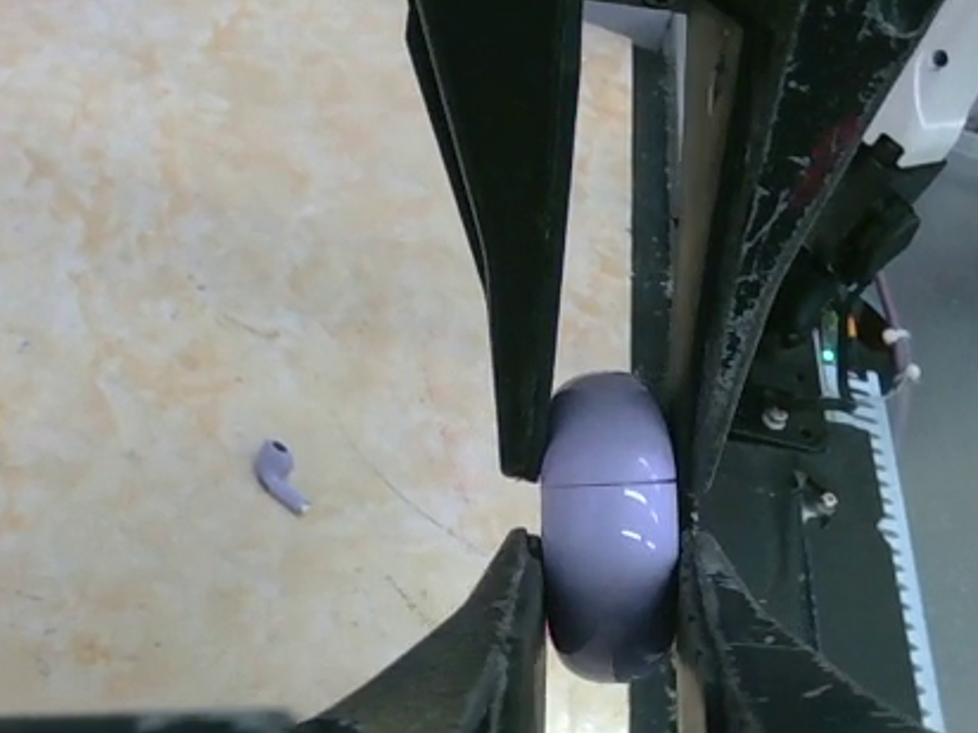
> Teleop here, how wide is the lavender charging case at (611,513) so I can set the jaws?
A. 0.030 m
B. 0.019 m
B
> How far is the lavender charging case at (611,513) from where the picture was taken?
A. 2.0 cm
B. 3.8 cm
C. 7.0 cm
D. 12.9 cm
D
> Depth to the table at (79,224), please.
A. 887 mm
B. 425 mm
B
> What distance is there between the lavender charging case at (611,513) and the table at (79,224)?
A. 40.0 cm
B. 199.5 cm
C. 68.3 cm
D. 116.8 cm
A
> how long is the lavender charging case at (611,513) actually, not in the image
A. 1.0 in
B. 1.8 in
B
